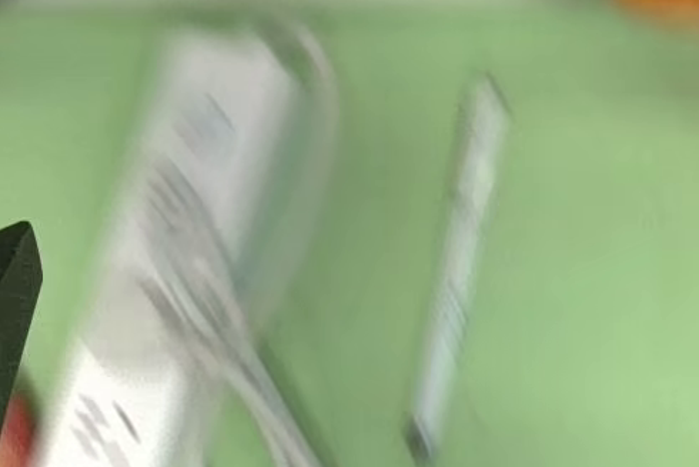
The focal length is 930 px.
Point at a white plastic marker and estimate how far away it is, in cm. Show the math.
Location: (487, 116)
Opposite edges: (422, 466), (492, 81)
Size in the image = sqrt((492 - 422)^2 + (466 - 81)^2) = 391 px
Real size ≈ 14.6 cm
Depth = focal length * real size / size in the image = 930 * 14.6 / 391 = 34.7 cm
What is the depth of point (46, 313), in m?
0.395
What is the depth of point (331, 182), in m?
0.364
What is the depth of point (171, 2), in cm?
38.6
